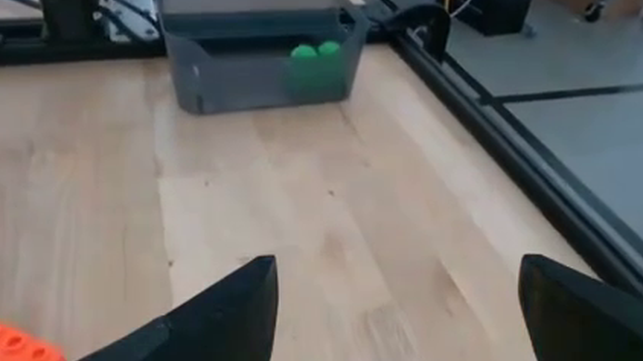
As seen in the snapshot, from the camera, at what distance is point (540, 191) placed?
403 millimetres

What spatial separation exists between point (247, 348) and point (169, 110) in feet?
1.371

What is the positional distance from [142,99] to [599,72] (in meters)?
2.558

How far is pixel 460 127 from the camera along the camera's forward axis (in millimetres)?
494

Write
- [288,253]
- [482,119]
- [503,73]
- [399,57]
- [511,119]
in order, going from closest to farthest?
[288,253] → [482,119] → [399,57] → [511,119] → [503,73]

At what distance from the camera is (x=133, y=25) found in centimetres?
54.8

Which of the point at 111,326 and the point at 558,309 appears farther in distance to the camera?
the point at 111,326

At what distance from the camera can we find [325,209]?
0.386 metres

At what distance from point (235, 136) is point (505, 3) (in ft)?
8.534

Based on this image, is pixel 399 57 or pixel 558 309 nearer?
pixel 558 309

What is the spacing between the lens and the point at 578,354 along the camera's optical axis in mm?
80

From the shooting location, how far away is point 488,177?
0.433 m

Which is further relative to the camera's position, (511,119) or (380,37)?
(511,119)

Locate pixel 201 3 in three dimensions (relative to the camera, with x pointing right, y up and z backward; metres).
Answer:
(-0.124, 0.185, -0.525)

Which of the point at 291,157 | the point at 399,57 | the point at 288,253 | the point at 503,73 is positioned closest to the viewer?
the point at 288,253

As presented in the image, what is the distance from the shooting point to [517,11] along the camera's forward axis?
267.2cm

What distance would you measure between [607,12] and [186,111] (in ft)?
11.204

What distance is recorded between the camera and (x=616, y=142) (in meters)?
1.942

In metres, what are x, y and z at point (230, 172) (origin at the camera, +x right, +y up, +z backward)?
(-0.073, 0.006, -0.409)

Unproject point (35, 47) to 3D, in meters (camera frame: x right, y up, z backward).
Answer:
(-0.283, 0.131, -0.504)

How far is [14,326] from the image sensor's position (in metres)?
0.290

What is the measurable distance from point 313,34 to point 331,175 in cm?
22.0

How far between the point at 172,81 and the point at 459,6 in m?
2.595
